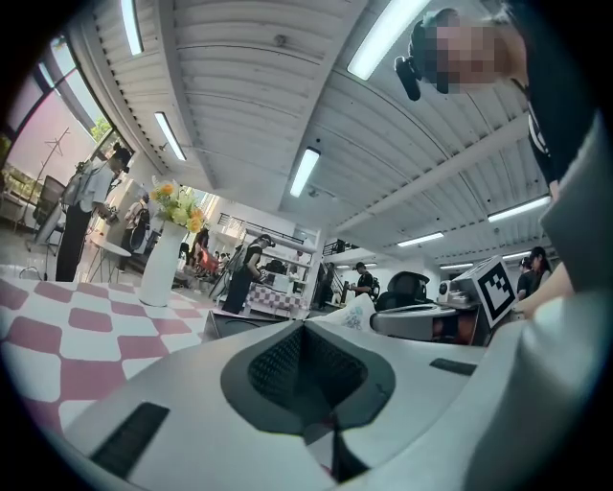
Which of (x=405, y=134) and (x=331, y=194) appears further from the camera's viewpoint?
(x=331, y=194)

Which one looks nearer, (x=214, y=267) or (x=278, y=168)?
(x=278, y=168)

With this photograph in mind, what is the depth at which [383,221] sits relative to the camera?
3418 millimetres

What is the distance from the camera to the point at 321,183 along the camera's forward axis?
9.277 ft

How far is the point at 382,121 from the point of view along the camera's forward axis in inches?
52.27

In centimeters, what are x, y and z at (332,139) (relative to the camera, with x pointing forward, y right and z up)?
(180.6, 37.5, 151.6)

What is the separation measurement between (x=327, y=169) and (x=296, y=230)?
3157 mm

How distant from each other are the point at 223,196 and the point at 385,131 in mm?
4254

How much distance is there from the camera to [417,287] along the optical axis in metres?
0.762

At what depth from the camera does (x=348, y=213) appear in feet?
11.942

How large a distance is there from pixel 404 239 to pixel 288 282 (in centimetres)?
384.7

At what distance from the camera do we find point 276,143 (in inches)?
81.78

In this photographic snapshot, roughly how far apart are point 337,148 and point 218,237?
15.937 feet

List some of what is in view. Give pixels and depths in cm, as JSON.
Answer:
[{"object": "packet", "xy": [354, 314], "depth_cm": 17.6}]

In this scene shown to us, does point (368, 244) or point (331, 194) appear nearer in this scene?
point (331, 194)

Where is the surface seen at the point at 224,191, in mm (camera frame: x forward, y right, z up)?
(3771, -2421, 1553)

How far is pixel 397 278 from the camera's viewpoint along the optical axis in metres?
0.856

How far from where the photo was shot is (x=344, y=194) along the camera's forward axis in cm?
295.1
